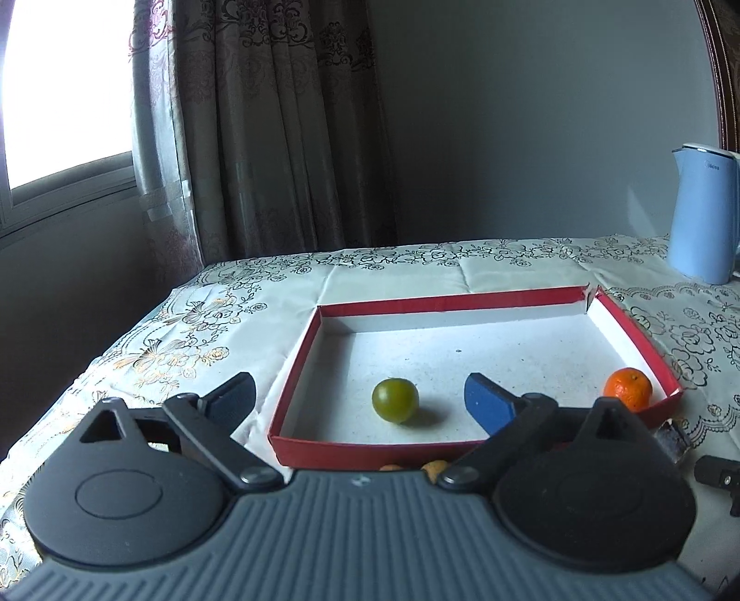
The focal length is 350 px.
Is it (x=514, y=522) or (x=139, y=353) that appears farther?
(x=139, y=353)

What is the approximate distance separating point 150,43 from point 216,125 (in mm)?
285

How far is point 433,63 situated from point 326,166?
586 millimetres

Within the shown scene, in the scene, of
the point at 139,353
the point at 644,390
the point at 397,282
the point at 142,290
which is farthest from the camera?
the point at 142,290

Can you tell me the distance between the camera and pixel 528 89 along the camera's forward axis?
891 mm

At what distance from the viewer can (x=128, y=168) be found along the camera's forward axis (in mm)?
638

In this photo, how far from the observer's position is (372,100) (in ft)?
3.750

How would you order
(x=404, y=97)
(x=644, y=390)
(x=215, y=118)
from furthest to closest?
(x=404, y=97)
(x=215, y=118)
(x=644, y=390)

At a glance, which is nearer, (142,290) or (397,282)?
(397,282)

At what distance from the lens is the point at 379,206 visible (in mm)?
1276

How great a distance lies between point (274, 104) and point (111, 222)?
48.7 centimetres

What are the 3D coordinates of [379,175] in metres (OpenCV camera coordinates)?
(0.070, -0.446, 1.257)

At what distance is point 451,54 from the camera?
38.02 inches

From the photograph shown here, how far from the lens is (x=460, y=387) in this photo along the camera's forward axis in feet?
0.889

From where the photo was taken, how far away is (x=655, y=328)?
0.942 ft

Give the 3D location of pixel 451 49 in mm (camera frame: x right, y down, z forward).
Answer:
(318, -855, 957)

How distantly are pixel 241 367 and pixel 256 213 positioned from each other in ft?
1.594

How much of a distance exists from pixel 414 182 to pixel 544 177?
483mm

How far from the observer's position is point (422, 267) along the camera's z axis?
516 millimetres

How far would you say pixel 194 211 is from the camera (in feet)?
2.103

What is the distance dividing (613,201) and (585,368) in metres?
0.948

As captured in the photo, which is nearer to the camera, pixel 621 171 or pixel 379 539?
pixel 379 539

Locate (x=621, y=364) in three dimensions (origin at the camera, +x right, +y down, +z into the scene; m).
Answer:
(0.248, 0.068, 0.253)
